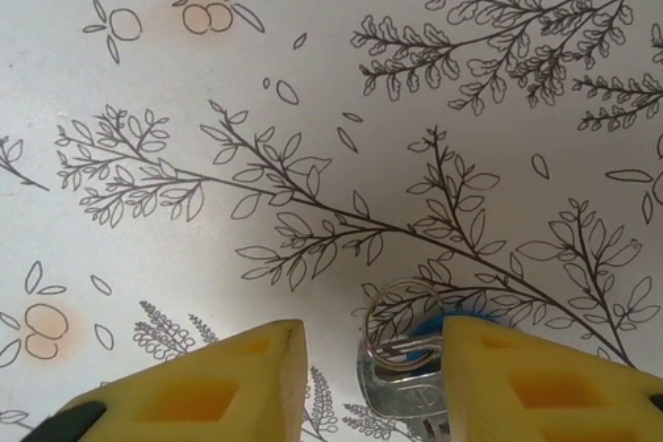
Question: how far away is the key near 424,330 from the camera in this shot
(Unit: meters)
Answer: 0.108 m

